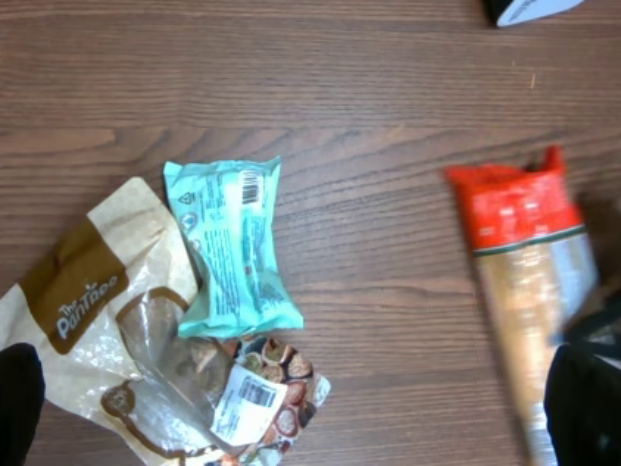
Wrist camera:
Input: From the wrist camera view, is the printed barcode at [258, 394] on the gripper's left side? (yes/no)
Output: Yes.
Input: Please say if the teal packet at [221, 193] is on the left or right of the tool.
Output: left
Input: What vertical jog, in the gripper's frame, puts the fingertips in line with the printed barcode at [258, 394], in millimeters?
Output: 176 down
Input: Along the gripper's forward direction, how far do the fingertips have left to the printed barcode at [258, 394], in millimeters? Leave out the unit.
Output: 152
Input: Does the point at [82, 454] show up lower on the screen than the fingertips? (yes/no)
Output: Yes.
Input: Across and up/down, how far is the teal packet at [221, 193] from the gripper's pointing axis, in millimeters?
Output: 47 left, then 70 down
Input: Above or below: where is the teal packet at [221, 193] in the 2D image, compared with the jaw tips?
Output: Above.
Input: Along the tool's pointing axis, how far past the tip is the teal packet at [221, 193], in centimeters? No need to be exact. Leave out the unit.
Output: 23
